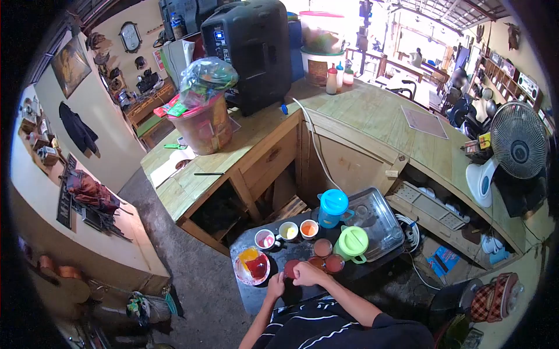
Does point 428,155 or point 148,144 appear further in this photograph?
point 148,144

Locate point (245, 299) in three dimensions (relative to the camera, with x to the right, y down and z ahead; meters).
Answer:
(-0.177, 0.534, 0.620)

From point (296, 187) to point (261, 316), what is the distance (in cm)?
96.9

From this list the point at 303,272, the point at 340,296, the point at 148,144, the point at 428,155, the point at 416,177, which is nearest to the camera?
the point at 340,296

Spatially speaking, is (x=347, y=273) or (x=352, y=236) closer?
(x=352, y=236)

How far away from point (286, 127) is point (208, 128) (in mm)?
365

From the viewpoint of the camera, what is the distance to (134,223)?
125.5 centimetres

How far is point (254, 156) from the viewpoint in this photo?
0.751 metres

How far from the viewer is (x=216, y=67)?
0.513 metres

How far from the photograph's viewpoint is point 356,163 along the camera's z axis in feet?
2.969

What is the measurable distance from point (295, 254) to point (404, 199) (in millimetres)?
665

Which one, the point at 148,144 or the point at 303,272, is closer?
the point at 303,272

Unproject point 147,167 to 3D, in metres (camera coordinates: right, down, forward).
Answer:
(-0.685, -0.038, 0.684)

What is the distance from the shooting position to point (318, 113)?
83.2 centimetres

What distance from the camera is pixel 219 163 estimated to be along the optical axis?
2.217 feet

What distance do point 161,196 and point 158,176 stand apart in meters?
0.105

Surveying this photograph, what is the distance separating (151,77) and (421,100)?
166.90 inches

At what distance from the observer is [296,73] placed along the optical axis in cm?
87.9

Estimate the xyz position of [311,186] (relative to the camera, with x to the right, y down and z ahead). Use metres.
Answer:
(0.173, 0.080, 1.260)

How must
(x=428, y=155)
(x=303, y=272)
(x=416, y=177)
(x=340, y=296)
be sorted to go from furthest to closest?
(x=416, y=177), (x=428, y=155), (x=303, y=272), (x=340, y=296)

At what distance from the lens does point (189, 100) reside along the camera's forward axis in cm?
48.5

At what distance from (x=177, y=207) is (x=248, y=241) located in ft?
1.179

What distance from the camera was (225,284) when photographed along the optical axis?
3.965 feet
